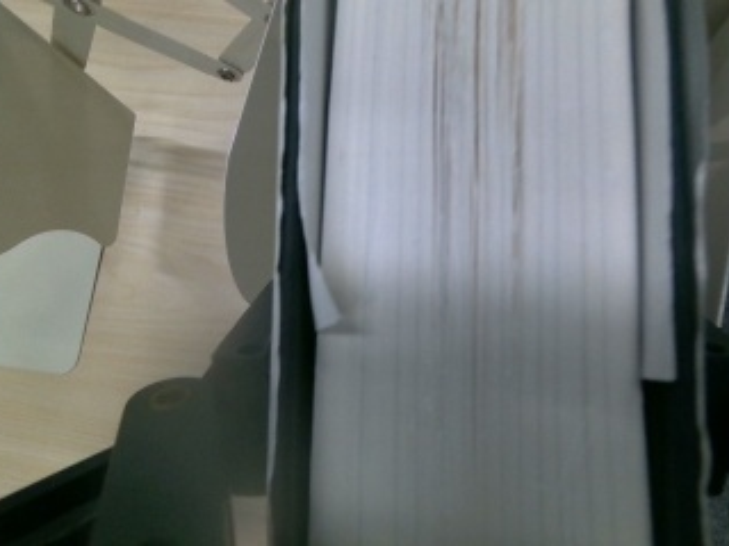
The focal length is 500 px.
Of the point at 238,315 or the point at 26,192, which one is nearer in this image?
the point at 26,192

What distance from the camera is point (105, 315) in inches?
11.19

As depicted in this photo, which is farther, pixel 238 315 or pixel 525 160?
pixel 238 315

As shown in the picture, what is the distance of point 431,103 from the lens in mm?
67

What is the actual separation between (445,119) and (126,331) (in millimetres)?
261

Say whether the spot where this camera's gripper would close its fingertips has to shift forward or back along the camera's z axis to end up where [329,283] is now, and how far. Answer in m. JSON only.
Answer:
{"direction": "back", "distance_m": 0.044}

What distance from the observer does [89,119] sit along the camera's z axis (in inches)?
9.73

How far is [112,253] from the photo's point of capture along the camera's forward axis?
0.951ft

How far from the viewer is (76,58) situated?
9.18 inches

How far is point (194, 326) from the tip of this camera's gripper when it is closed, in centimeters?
19.9

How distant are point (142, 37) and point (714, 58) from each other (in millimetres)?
207

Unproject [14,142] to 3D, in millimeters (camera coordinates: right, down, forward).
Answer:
(-137, -52, 208)

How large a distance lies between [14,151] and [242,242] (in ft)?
0.46

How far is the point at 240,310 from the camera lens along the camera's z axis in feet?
0.89

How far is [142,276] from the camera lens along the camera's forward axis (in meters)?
0.28

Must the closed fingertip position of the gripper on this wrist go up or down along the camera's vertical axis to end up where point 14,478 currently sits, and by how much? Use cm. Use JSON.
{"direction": "down", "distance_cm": 10.2}

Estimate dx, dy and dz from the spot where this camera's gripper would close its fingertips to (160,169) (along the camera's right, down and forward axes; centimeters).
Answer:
(-13.5, -6.6, 18.3)

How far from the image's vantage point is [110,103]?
260 millimetres

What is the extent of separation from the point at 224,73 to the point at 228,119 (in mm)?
60

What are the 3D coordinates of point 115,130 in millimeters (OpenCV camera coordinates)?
(-127, -73, 266)

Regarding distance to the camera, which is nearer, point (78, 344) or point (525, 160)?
point (525, 160)

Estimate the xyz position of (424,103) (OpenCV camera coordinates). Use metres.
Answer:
(0.008, -0.023, 0.067)

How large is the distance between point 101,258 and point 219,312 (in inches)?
3.04

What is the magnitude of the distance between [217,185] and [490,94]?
244 millimetres

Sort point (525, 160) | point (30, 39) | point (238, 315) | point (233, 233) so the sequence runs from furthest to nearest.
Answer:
point (238, 315) > point (30, 39) > point (233, 233) > point (525, 160)

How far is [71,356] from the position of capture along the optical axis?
28.3 centimetres

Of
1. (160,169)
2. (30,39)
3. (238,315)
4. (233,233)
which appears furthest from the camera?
(160,169)
